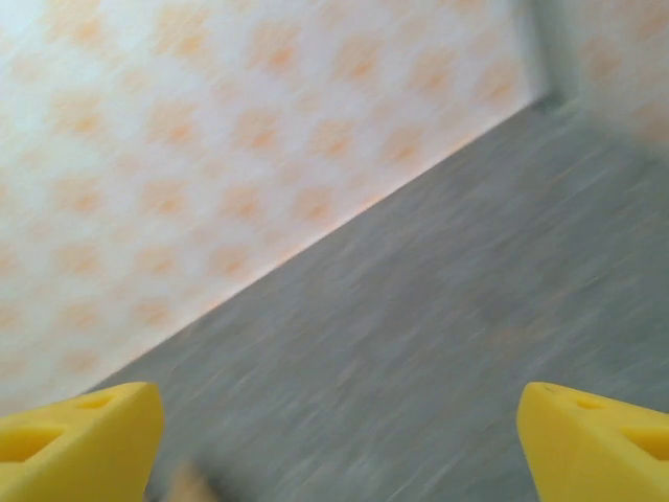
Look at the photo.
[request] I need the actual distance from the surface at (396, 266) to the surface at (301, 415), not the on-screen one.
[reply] about 178 millimetres
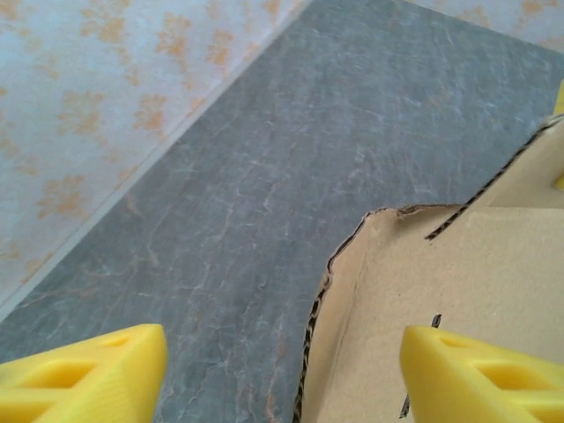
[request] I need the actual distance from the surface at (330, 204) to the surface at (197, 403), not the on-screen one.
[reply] about 246 millimetres
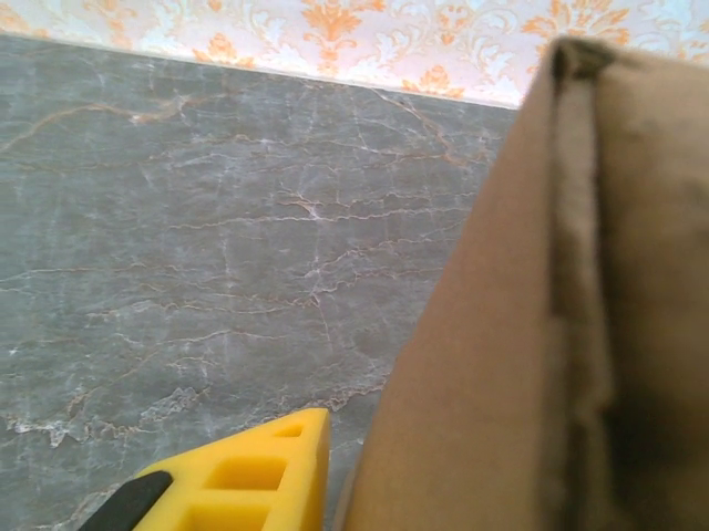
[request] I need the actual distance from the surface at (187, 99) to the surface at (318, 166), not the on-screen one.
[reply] about 91 millimetres
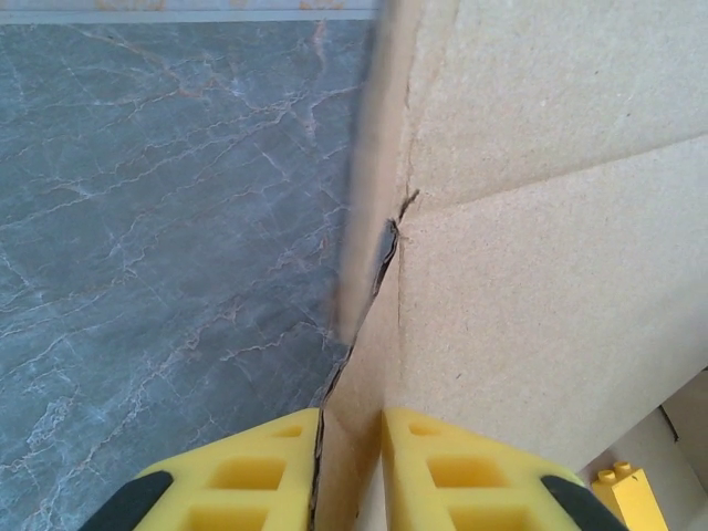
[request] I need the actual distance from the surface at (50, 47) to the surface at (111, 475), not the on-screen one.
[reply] about 220 millimetres
